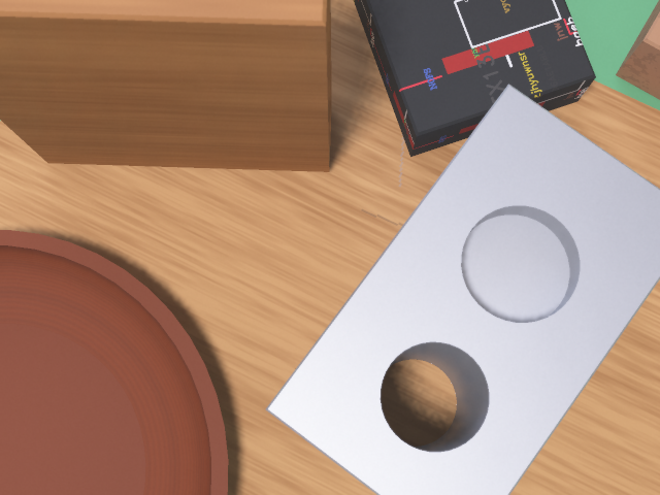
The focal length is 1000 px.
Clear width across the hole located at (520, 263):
2.9 centimeters
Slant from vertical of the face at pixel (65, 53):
0 degrees
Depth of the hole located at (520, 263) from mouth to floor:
1.1 centimeters
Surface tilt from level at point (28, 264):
41 degrees
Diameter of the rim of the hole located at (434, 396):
2.6 centimeters
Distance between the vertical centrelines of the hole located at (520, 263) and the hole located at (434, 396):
3.9 centimeters
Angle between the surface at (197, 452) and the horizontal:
37 degrees
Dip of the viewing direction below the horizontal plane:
80 degrees
